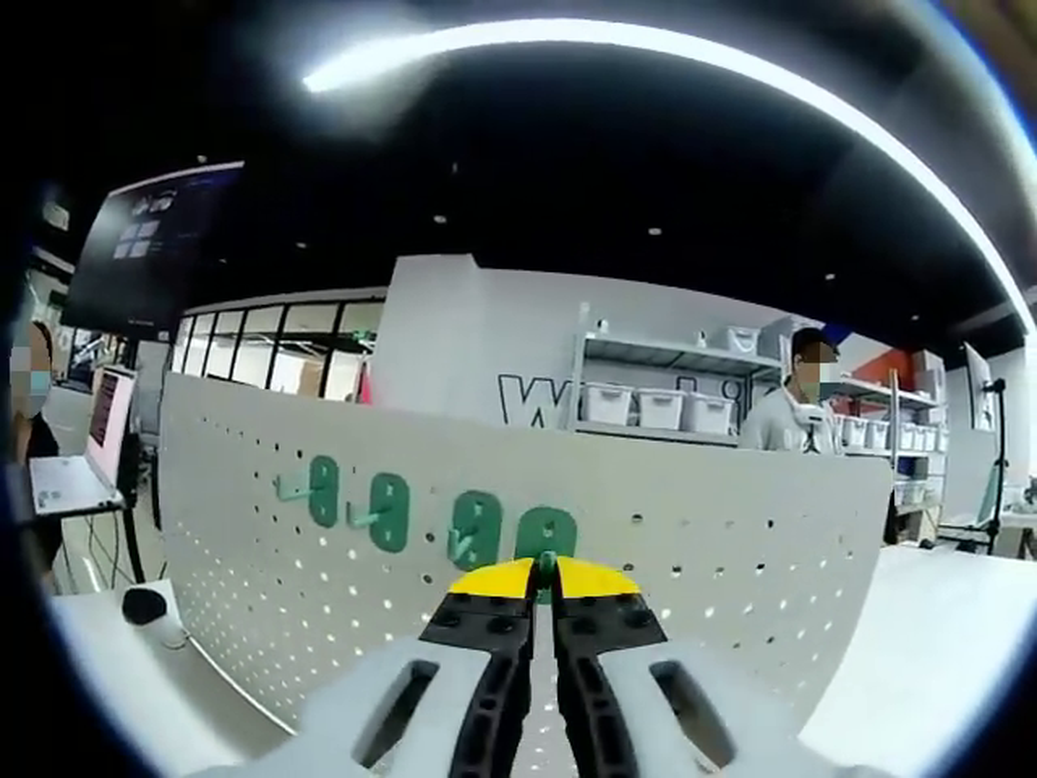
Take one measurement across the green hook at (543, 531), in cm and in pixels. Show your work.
True size: about 2.9 cm
Edges: (517, 531), (577, 531)
Apparent size = 577 - 517 = 60 px
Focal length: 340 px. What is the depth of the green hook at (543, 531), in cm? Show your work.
Depth = focal length * true size / apparent size = 340 * 2.9 / 60 = 16.4 cm
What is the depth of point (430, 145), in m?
1.703
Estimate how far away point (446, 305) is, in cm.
277.1
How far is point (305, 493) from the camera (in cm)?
17.6
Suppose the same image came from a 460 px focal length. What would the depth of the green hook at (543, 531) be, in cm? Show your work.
Depth = focal length * true size / apparent size = 460 * 2.9 / 60 = 22.2 cm
